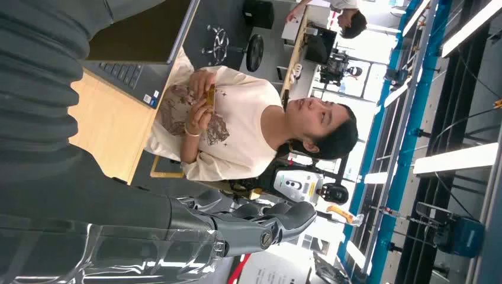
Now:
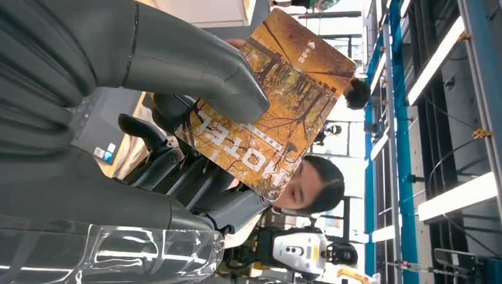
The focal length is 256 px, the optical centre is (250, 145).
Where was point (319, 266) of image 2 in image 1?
[312, 200]
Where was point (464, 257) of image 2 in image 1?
[441, 212]
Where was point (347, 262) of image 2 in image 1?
[337, 201]
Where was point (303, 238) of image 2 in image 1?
[304, 175]
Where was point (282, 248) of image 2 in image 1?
[282, 181]
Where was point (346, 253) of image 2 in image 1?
[338, 193]
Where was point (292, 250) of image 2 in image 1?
[291, 184]
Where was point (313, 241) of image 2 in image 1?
[311, 179]
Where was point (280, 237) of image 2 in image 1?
[283, 171]
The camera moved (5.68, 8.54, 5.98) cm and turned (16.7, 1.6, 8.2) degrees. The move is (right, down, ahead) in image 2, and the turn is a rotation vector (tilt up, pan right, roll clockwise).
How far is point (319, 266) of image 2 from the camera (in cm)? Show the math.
In image 1: (312, 200)
Lens distortion: small
With the camera's turn undone = (312, 200) rotated by (-16.7, -1.6, -8.2) degrees = (324, 274)
Disparity in y = 274 - 266 = 8 px, too small to triangulate
Depth ≈ 184.2 cm
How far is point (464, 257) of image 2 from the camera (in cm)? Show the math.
In image 1: (441, 212)
Lens distortion: small
With the camera's turn undone = (441, 212) rotated by (-16.7, -1.6, -8.2) degrees = (464, 266)
Disparity in y = 266 - 257 = 9 px, too small to triangulate
Depth ≈ 161.2 cm
